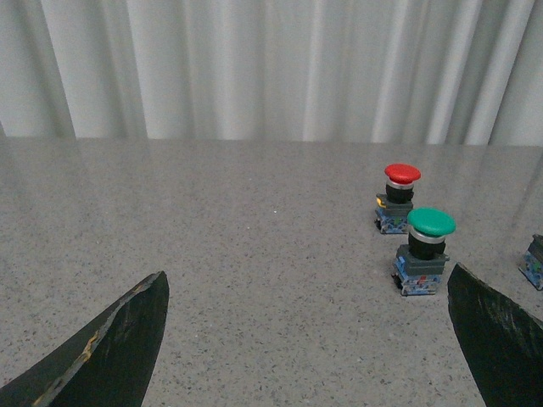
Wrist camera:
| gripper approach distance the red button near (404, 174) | 25.1 centimeters |
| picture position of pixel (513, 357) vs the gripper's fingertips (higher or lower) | lower |
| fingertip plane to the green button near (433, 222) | 15.4 centimeters |
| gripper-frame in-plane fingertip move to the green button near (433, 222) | 12.2 centimeters right, 8.1 centimeters down |
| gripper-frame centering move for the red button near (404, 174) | 13.2 centimeters right, 8.2 centimeters down |
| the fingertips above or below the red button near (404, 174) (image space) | below |
